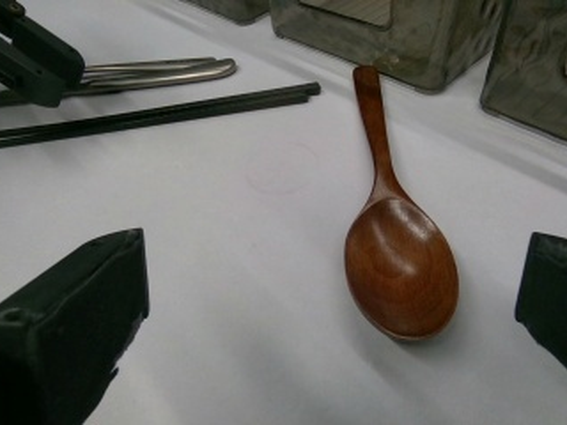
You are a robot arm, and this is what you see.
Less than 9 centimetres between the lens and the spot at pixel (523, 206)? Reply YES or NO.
NO.
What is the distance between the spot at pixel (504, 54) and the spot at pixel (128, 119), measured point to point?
About 22.2 centimetres.
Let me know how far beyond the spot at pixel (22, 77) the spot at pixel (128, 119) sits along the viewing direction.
About 3.5 centimetres.
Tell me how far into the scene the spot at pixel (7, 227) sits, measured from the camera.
About 20.8 centimetres.
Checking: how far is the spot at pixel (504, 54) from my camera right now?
About 18.6 centimetres.
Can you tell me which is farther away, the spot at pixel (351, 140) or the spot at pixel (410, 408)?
The spot at pixel (351, 140).
